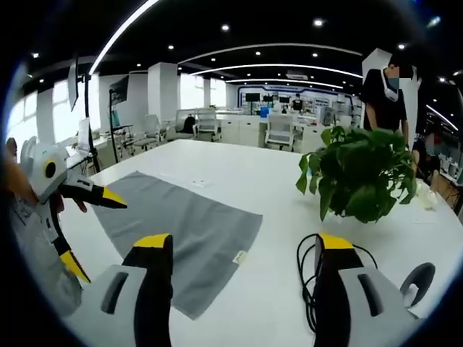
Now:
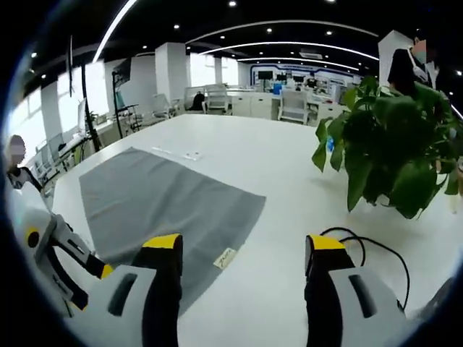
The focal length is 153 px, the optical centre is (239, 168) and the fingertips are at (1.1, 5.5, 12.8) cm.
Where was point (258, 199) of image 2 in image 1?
[256, 217]
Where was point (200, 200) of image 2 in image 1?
[212, 220]
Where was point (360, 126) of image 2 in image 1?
[331, 163]
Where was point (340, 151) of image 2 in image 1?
[315, 180]
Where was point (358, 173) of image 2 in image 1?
[326, 195]
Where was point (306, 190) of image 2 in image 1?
[292, 209]
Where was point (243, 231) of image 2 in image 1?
[248, 240]
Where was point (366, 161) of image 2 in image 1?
[331, 187]
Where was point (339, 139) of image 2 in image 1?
[316, 171]
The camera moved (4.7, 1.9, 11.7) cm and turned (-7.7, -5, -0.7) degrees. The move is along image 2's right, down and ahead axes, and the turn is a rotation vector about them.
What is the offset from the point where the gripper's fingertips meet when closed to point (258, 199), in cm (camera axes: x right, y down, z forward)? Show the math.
Same point in image 1: (256, 217)
Lens distortion: too large to triangulate
Depth ≈ 32.8 cm
Right of the camera = (x - centre x) * depth / focal length = (258 - 239) * 32.8 / 153 = 4.1 cm
Down from the camera = (y - centre y) * depth / focal length = (199 - 168) * 32.8 / 153 = 6.6 cm
Offset = (right, down, depth) - fingertips = (4.1, 6.6, 32.8) - (1.1, 5.5, 12.8) = (3.0, 1.1, 20.0) cm
Would closing now pinch that exact spot? no
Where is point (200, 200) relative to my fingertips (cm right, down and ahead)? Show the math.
Same point in image 1: (212, 220)
Lens distortion: small
Without the rotation = (212, 220) rotated by (7.7, 5, 0.7) degrees = (226, 197)
Disparity in x = 226 - 200 = 26 px
Pixels from centre = 226 - 239 = -13 px
Depth = (focal length * move right - pixels from centre * move ahead) / disparity = (153 * 4.7 - (-13) * 11.7) / 26 = (719.1 - (-152.1)) / 26 = 871.2 / 26 = 33.5 cm
Right of the camera ≈ -9.0 cm
Down from the camera ≈ 7.3 cm
Offset = (right, down, depth) - fingertips = (-9.0, 7.3, 33.5) - (1.1, 5.5, 12.8) = (-10.1, 1.8, 20.7) cm
Would closing now pinch that exact spot? no
